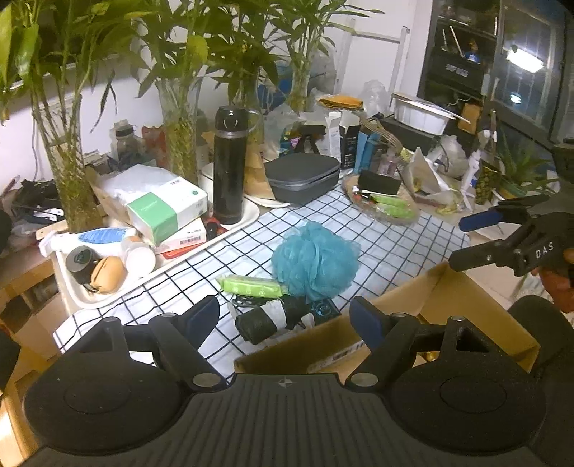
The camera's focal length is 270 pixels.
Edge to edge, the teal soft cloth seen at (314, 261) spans 4.8 in.
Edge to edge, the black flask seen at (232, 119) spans 2.3 in.
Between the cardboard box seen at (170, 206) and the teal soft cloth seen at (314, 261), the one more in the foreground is the teal soft cloth.
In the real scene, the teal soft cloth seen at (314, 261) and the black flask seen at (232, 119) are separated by 11.1 in, point to point.
